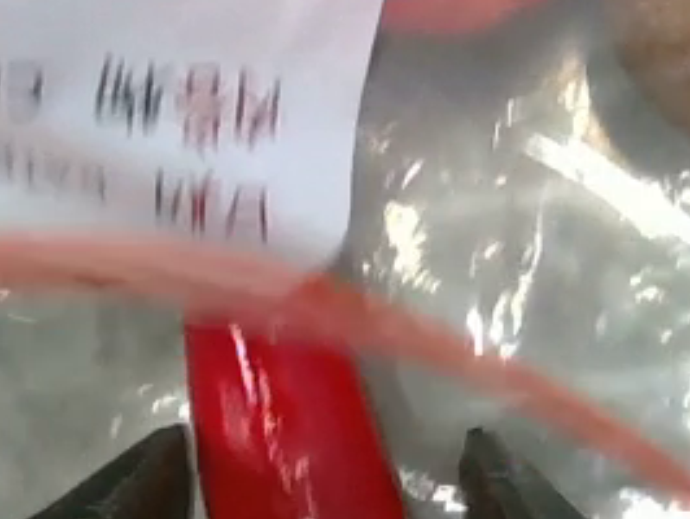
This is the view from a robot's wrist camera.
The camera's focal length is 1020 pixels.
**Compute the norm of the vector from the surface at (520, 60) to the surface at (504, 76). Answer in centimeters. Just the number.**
0.3

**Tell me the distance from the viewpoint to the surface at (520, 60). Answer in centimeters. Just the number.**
15.2

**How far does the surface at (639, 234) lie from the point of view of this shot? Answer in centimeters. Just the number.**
14.7

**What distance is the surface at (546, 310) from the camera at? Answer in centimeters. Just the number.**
14.9

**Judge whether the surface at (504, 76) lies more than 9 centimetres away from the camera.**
Yes

